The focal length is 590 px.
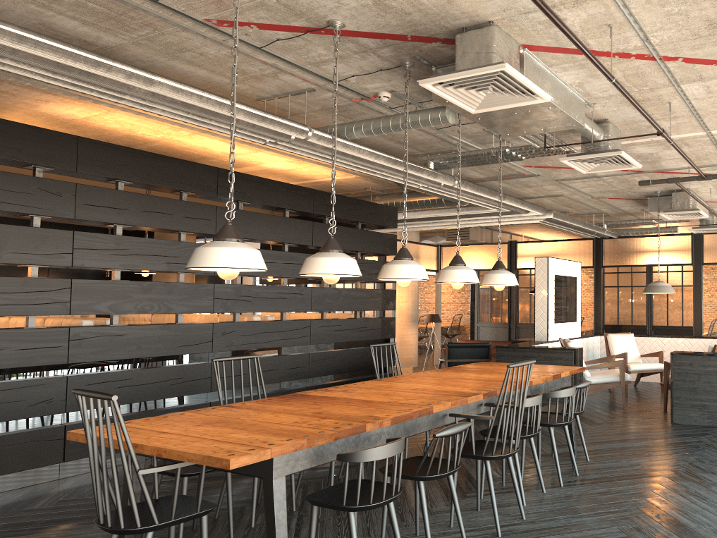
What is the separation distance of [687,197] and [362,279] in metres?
4.74

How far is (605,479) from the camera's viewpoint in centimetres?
426

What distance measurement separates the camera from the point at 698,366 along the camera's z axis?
588cm

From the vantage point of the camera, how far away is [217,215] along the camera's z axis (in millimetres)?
6542

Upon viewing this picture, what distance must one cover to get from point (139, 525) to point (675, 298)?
10703mm

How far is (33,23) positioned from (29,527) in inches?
122

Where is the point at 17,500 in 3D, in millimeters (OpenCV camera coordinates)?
(-2278, 1638, 5059)

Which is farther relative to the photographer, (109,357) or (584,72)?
(109,357)

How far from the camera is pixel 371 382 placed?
4.67 meters

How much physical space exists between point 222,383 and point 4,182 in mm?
2451

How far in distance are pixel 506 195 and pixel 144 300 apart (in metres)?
4.05

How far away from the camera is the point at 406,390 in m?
4.18

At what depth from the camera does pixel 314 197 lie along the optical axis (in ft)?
24.4

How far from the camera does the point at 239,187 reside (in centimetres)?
673

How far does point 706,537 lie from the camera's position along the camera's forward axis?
9.92 feet

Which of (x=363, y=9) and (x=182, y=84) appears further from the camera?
(x=182, y=84)

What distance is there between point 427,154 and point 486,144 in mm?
797

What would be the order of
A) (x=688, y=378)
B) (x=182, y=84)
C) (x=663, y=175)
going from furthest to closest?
1. (x=663, y=175)
2. (x=688, y=378)
3. (x=182, y=84)

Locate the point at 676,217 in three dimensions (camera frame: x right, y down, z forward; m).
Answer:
(4.65, -0.79, 7.92)

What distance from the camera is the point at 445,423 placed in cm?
363

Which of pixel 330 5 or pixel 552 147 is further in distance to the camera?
pixel 552 147

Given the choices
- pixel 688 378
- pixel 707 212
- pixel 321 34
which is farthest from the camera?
pixel 707 212

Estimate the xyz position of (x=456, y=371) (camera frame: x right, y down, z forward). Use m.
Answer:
(0.85, 0.92, 5.24)
